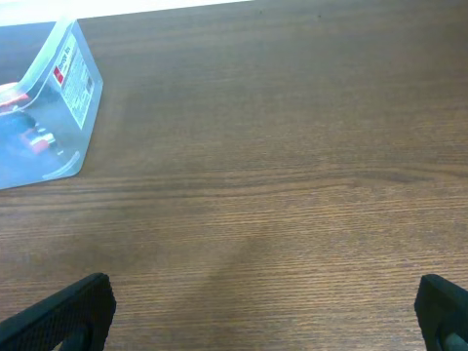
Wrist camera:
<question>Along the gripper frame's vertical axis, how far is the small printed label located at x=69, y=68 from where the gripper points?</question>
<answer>3.9 centimeters up.</answer>
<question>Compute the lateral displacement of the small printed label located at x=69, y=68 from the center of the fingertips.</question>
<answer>18.2 centimeters left.</answer>
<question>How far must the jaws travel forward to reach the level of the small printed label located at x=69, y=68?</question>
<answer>23.4 centimeters.</answer>
